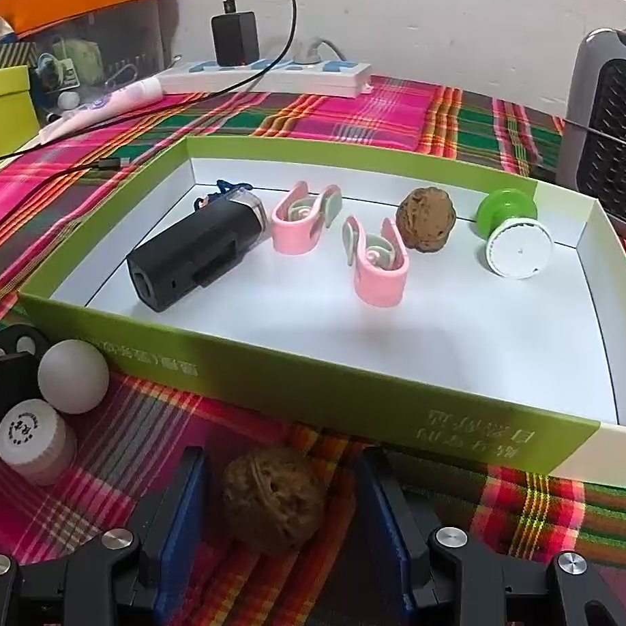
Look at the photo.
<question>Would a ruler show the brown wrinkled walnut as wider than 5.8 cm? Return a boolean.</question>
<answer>False</answer>
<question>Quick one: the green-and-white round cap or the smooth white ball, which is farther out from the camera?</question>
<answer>The green-and-white round cap.</answer>
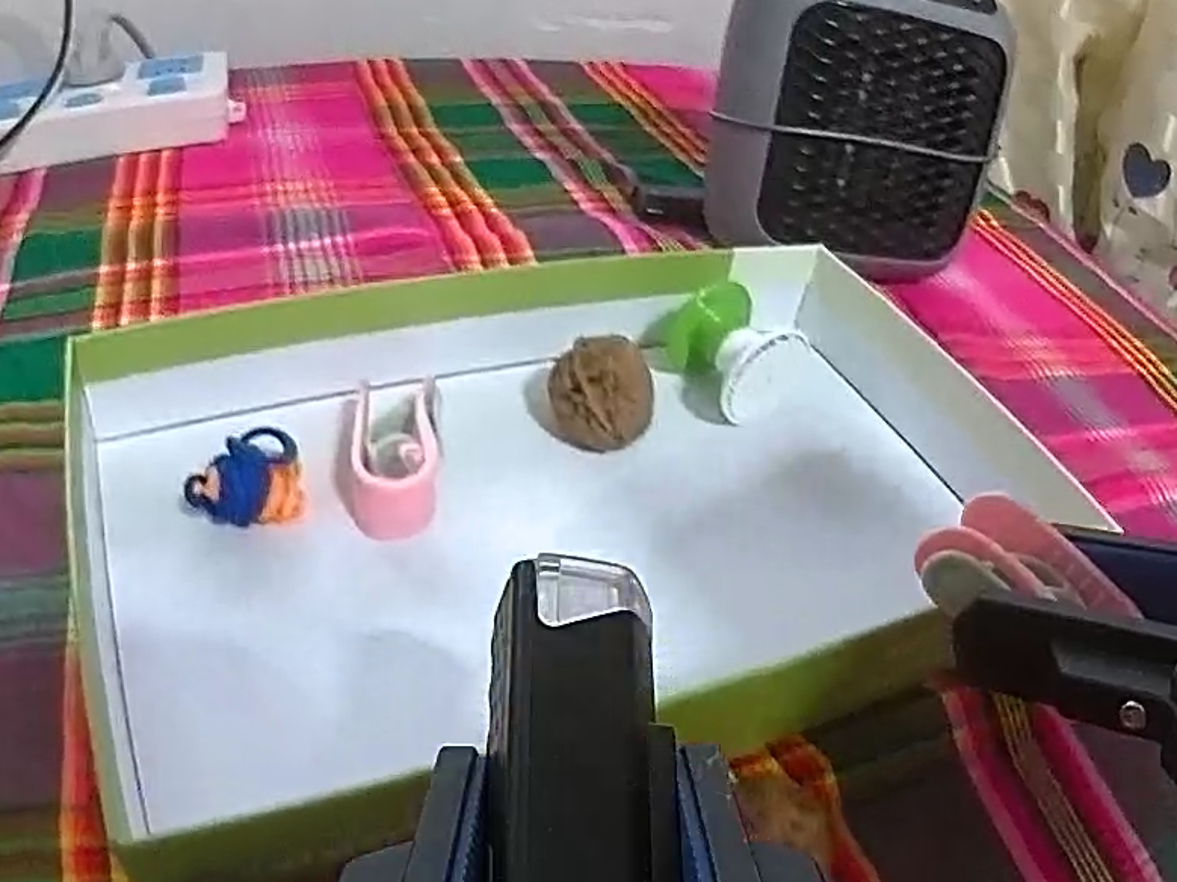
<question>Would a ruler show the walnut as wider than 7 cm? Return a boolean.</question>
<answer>False</answer>
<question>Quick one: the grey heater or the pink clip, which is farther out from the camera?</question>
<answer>The grey heater.</answer>
